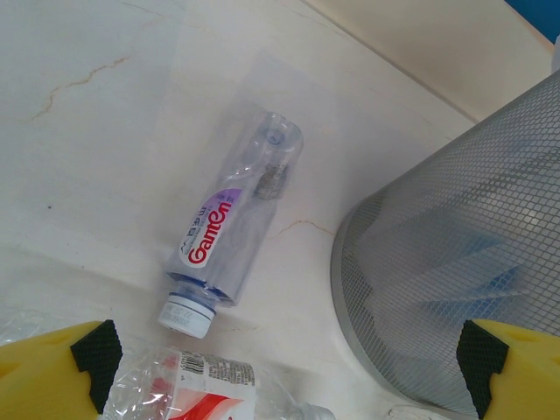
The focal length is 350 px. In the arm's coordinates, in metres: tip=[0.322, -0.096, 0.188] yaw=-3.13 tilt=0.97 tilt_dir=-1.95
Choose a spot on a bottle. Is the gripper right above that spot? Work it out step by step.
Bottle: pixel (208, 266)
Spot straight below the gripper: (178, 350)
Gap right in the picture ≈ 0.012 m
Gap up in the picture ≈ 0.049 m
Picture right, in the arm's axes = (cos(yaw), sin(yaw)) = (cos(-3.13), sin(-3.13)) = (-1.000, -0.012)
Picture up, in the arm's axes = (-sin(yaw), cos(yaw)) = (0.012, -1.000)
Move = gap right × picture right + gap up × picture up = 0.012 × (-1.000, -0.012) + 0.049 × (0.012, -1.000) = (-0.011, -0.049) m
Target = tip + move = (0.322, -0.096) + (-0.011, -0.049) = (0.311, -0.145) m
Length of the move = √((-0.011)² + (-0.049)²) = 0.050 m
Lined up (within 0.02 m)? 0.050 ≥ 0.02, so no
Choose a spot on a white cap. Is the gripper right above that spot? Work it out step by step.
White cap: pixel (184, 315)
Spot straight below the gripper: (178, 350)
Gap right in the picture ≈ 0.002 m
Gap up in the picture ≈ 0.021 m
Picture right, in the arm's axes = (cos(yaw), sin(yaw)) = (cos(-3.13), sin(-3.13)) = (-1.000, -0.012)
Picture up, in the arm's axes = (-sin(yaw), cos(yaw)) = (0.012, -1.000)
Move = gap right × picture right + gap up × picture up = 0.002 × (-1.000, -0.012) + 0.021 × (0.012, -1.000) = (-0.002, -0.021) m
Target = tip + move = (0.322, -0.096) + (-0.002, -0.021) = (0.320, -0.117) m
Length of the move = √((-0.002)² + (-0.021)²) = 0.021 m
Lined up (within 0.02 m)? 0.021 ≥ 0.02, so no
